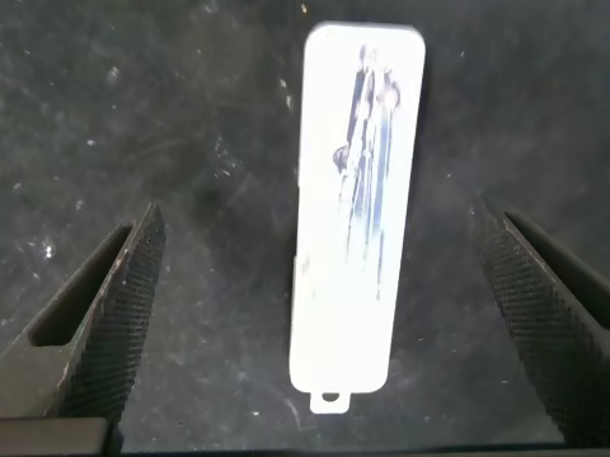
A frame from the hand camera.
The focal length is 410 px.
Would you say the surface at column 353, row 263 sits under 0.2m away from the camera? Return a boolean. true
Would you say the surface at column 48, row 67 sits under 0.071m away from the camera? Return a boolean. false
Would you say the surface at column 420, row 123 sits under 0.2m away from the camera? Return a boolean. true
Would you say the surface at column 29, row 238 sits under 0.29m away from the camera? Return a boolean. true
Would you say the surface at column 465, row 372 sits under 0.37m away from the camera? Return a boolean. true
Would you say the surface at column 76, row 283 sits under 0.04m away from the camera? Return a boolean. false
